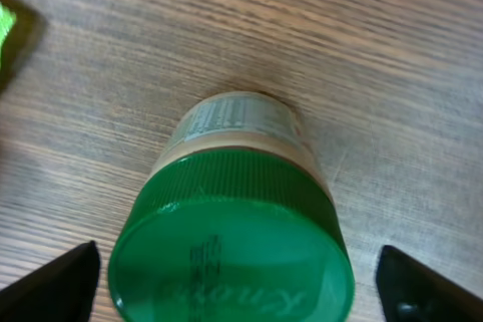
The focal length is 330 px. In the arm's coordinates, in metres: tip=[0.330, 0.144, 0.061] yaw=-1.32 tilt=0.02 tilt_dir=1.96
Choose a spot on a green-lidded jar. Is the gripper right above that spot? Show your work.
Green-lidded jar: at (232, 211)
Where the gripper would land: (236, 259)
Error right in the image: about -0.001 m
Error up in the image: about 0.025 m
Image right, in the arm's axes = (cos(yaw), sin(yaw)) = (cos(-1.32), sin(-1.32)) = (0.248, -0.969)
Image up, in the arm's axes = (-sin(yaw), cos(yaw)) = (0.969, 0.248)
Move = error right * image right + error up * image up = -0.001 * (0.248, -0.969) + 0.025 * (0.969, 0.248) = (0.024, 0.007) m
Goal = tip + move = (0.330, 0.144) + (0.024, 0.007) = (0.354, 0.151) m
Length of the move = sqrt(0.024^2 + 0.007^2) = 0.025 m
Lined up (within 0.02 m)? 0.025 >= 0.02, so no
